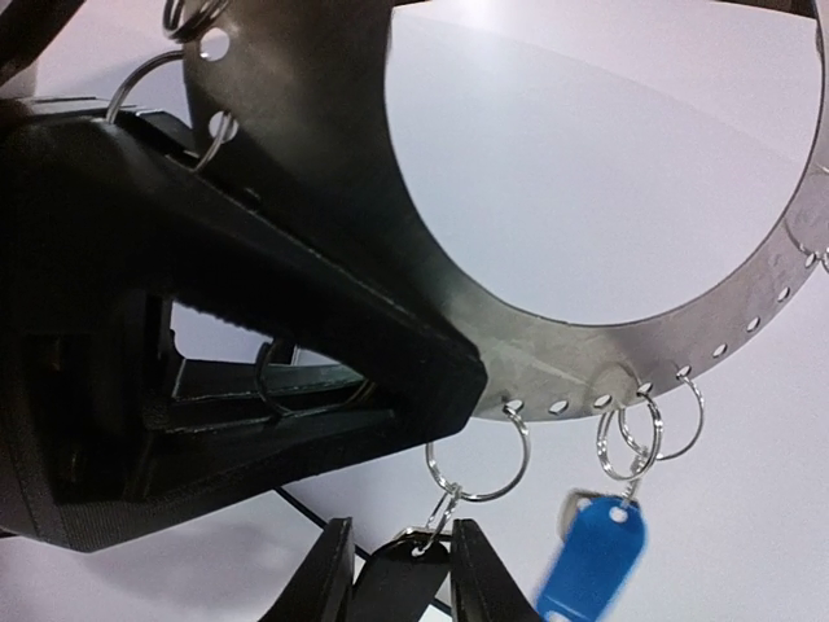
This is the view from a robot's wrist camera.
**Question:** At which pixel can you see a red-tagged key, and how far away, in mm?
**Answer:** not in view

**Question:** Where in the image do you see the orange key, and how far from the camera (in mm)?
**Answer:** orange key not visible

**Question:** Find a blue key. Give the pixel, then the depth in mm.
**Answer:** [590, 559], 94mm

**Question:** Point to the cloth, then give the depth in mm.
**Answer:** not in view

